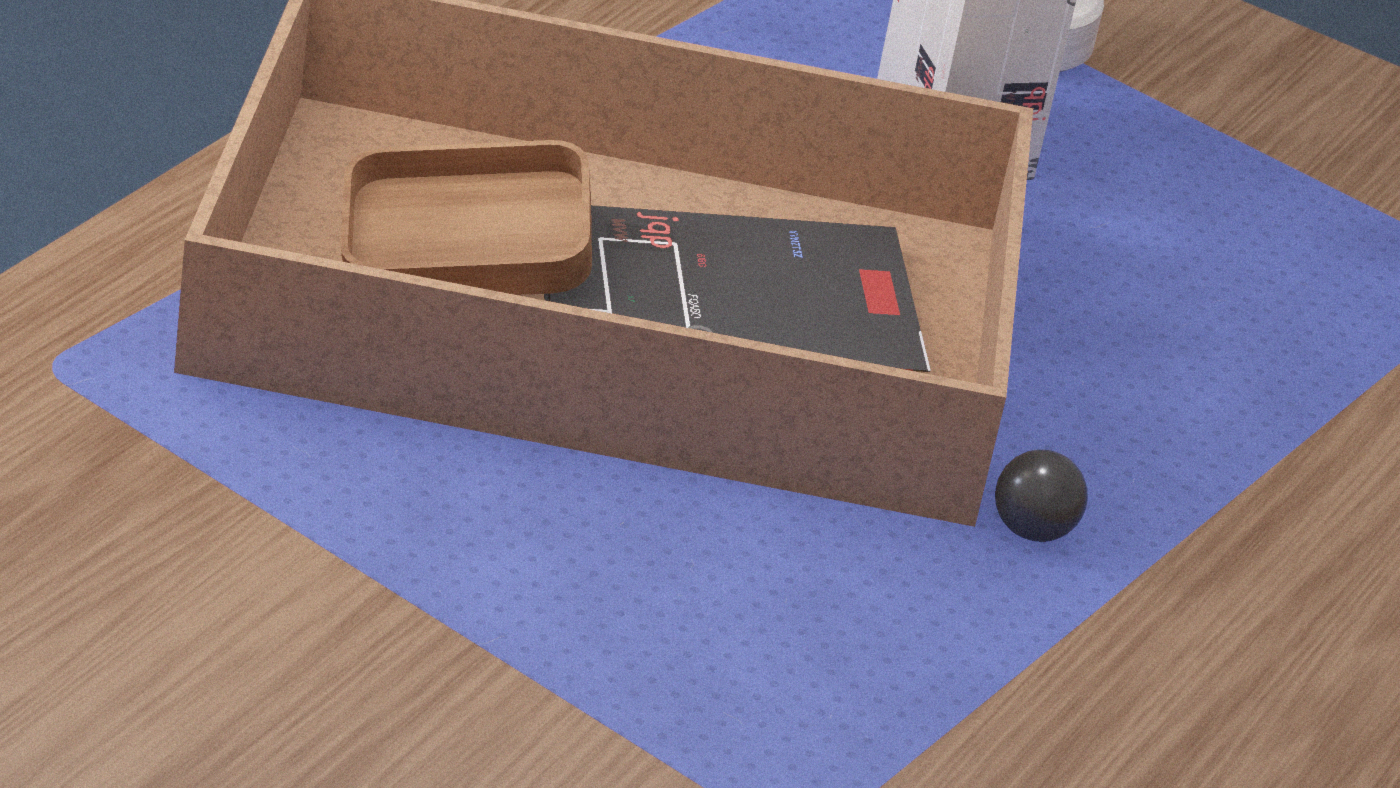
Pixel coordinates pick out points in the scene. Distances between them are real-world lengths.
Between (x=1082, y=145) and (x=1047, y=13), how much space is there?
12.2 centimetres

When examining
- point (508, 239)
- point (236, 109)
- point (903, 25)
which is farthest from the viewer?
point (236, 109)

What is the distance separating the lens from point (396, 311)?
5.613 ft

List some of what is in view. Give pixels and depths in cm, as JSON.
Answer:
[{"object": "ball", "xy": [1041, 495], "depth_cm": 171.0}, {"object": "tray", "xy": [472, 214], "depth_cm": 184.9}]

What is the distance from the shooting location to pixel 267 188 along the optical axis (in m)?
1.877

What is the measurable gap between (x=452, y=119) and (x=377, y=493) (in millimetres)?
315

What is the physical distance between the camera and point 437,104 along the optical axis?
1943 millimetres

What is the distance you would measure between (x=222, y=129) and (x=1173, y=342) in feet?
4.737

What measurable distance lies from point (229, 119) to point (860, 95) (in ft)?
4.473

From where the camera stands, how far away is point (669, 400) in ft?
5.645

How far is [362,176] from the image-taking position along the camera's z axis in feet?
6.109

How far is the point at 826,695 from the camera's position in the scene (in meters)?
1.626

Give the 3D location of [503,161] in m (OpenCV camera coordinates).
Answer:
(-0.098, -0.116, 1.865)

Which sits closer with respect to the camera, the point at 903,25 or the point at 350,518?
the point at 350,518

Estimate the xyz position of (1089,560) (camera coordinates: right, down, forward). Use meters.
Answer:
(0.180, 0.077, 1.733)

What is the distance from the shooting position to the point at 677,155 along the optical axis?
194.3 cm

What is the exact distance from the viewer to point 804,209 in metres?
1.935

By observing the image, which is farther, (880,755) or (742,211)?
(742,211)
